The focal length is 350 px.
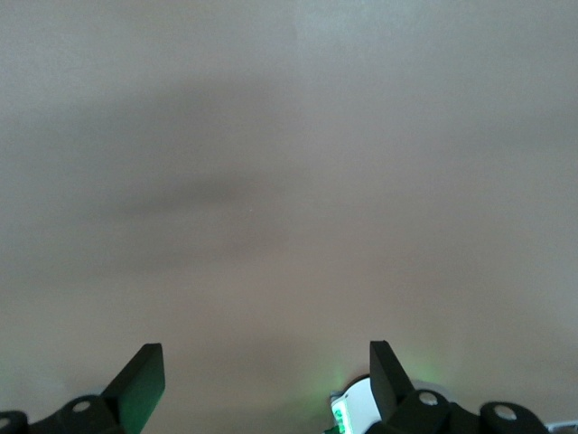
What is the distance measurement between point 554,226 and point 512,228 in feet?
0.236

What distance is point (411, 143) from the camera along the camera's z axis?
50.5 centimetres

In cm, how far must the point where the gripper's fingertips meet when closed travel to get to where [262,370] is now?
58.3

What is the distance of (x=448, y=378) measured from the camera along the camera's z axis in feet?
2.373

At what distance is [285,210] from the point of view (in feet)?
1.790

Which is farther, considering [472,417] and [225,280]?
[225,280]

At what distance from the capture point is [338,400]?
717 millimetres

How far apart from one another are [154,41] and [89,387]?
2.184ft

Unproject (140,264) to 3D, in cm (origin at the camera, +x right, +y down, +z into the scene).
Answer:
(-25.0, 7.6, 57.7)

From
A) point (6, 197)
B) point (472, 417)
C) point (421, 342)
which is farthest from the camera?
point (421, 342)

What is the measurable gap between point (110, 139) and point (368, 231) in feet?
1.342

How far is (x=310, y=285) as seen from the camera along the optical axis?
608mm

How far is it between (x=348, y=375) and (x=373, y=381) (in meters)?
0.628

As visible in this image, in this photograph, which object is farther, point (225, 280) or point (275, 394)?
point (275, 394)

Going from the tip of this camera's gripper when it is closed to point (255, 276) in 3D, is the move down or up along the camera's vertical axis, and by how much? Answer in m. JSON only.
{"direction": "down", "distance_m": 0.038}

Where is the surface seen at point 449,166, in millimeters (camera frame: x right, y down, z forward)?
(237, -77, 523)

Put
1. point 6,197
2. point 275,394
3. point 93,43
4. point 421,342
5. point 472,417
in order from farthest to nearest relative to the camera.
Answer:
point 275,394 > point 421,342 > point 6,197 > point 93,43 > point 472,417

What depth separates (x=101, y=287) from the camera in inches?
23.29

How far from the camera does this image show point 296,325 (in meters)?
0.646

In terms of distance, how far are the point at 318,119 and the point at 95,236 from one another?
392 mm

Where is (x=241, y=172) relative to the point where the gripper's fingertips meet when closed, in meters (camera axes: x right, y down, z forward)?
(-0.062, -0.128, 0.353)

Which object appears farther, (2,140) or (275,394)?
(275,394)

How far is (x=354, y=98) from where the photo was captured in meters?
0.476

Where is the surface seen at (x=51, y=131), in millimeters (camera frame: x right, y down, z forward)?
(-334, -121, 481)

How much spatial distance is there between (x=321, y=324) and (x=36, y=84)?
572mm

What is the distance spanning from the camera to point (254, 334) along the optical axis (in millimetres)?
652

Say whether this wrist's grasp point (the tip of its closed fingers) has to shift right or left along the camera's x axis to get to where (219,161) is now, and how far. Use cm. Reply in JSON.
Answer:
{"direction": "left", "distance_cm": 9.4}
